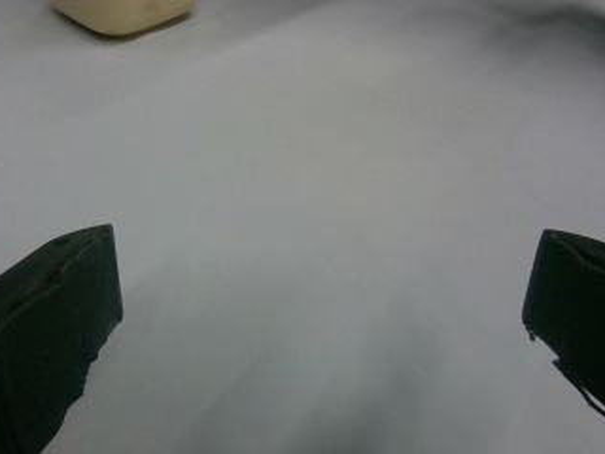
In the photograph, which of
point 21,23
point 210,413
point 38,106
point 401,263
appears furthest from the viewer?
point 21,23

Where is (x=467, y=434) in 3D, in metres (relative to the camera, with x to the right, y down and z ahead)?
(0.053, 0.067, 0.134)

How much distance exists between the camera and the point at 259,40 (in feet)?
0.918

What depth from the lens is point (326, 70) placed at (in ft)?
0.871

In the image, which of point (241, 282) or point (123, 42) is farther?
point (123, 42)

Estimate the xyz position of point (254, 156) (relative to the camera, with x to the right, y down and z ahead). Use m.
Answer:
(-0.024, -0.035, 0.204)

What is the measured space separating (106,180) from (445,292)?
153 mm

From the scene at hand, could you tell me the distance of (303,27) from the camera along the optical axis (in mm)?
300

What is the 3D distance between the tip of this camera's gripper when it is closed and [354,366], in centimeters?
5.1

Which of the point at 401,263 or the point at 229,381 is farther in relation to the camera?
the point at 401,263

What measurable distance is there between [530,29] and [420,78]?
0.494ft

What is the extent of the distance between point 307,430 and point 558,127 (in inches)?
9.36

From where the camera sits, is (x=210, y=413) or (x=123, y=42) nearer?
(x=210, y=413)

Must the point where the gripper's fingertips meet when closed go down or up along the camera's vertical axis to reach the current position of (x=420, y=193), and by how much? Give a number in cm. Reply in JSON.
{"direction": "up", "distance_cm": 2.4}

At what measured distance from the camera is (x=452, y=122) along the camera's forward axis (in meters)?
0.246

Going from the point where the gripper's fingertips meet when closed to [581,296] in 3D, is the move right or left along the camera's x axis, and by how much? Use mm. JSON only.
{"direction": "right", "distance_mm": 46}

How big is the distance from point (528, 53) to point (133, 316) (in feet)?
1.097

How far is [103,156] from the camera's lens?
18.9 centimetres

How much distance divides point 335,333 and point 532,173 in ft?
0.496

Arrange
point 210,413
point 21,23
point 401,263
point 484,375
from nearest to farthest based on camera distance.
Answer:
point 210,413 → point 484,375 → point 401,263 → point 21,23

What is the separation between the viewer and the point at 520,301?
17.0 centimetres

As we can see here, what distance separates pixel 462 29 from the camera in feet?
1.091

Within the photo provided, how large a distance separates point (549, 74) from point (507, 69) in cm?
3.2

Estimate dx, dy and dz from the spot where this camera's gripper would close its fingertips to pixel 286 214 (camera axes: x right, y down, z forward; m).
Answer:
(-0.012, -0.013, 0.068)

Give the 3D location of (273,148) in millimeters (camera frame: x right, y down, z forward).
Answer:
(-15, -40, 209)

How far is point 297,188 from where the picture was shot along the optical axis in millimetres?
194

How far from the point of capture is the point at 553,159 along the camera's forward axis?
23.6 centimetres
